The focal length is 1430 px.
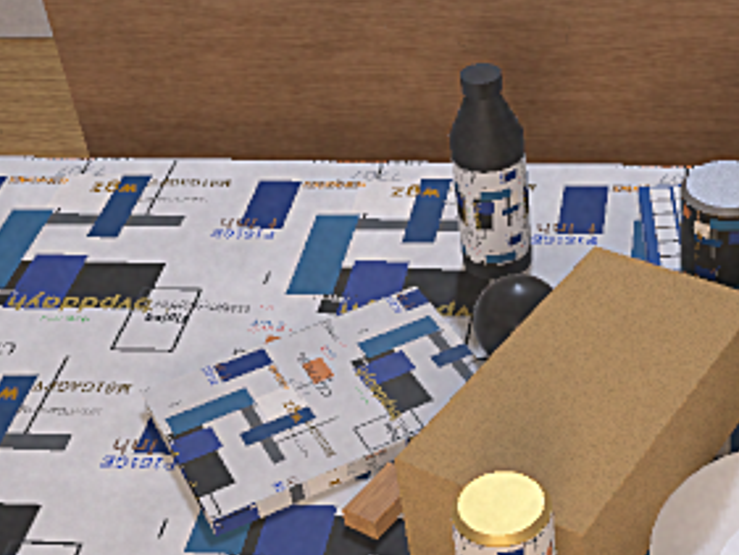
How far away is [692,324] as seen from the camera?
2.947 feet

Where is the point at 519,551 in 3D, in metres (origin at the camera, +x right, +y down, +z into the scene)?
(0.076, 0.140, 0.720)

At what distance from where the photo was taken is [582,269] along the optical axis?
96.0 centimetres

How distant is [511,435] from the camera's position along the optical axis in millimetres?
841

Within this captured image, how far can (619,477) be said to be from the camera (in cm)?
80.1

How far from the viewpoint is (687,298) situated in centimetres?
92.0

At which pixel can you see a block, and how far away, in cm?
(374, 503), 91.2 cm

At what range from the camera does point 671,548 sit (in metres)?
0.842

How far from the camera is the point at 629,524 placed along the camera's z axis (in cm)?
82.6

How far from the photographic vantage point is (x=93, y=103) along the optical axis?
152.5 cm

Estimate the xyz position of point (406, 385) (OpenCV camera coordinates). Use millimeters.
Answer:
(27, 76, 1001)
